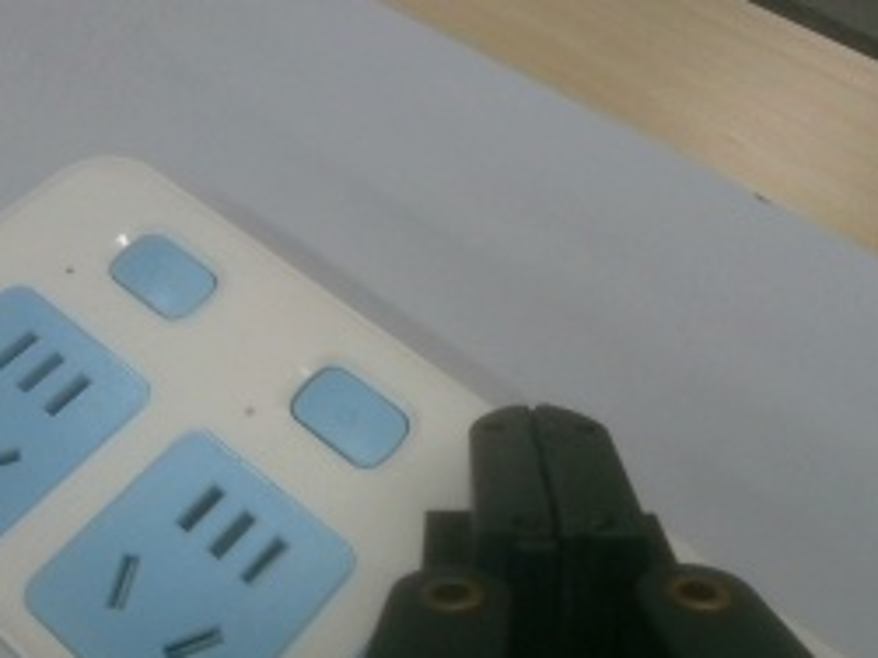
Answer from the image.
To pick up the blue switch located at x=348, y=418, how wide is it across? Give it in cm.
1.2cm.
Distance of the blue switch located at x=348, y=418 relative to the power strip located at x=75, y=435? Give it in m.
0.041m.
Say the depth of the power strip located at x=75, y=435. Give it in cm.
11.6cm.
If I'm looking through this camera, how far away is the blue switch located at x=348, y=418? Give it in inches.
4.7in.
